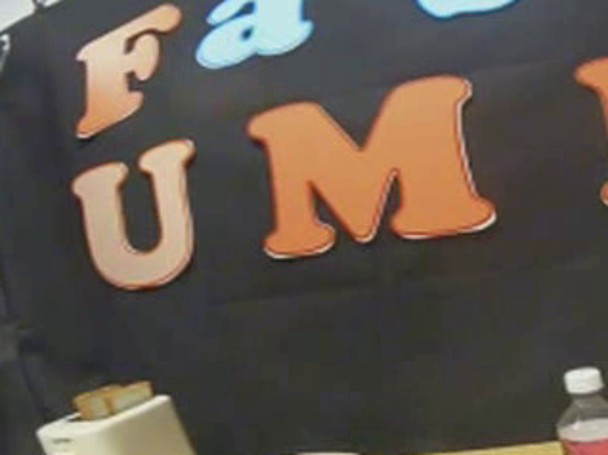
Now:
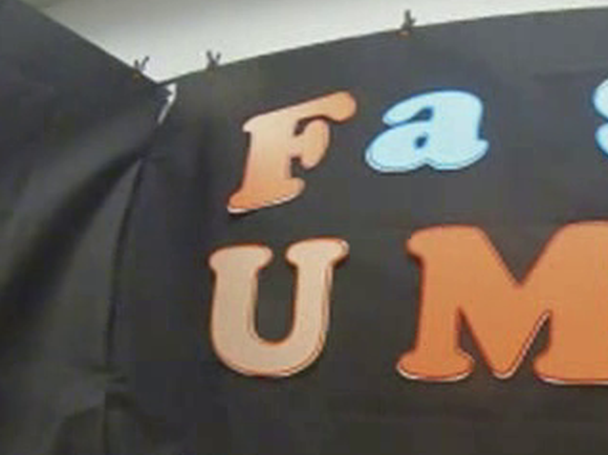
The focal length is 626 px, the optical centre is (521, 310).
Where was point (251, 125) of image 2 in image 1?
[84, 53]
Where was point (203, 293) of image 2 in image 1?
[74, 220]
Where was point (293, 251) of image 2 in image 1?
[145, 160]
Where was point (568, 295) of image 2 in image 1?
[411, 151]
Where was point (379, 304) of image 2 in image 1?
[234, 193]
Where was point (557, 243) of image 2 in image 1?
[391, 104]
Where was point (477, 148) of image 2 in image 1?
[301, 30]
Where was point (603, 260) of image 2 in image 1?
[439, 113]
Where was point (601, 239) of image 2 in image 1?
[434, 94]
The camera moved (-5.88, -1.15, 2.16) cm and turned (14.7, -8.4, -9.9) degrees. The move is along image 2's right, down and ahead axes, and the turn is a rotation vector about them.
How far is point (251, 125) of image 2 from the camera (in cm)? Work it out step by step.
In image 1: (84, 53)
Lens distortion: too large to triangulate
Depth ≈ 99.2 cm
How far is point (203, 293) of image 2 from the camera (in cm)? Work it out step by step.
In image 1: (74, 220)
Lens distortion: too large to triangulate
Depth ≈ 93.3 cm
